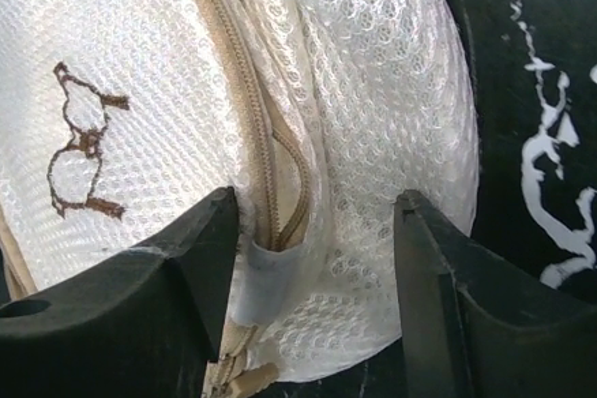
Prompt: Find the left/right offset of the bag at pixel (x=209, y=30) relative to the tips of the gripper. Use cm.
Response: 2.4cm left

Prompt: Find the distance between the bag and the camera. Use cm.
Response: about 13.8cm

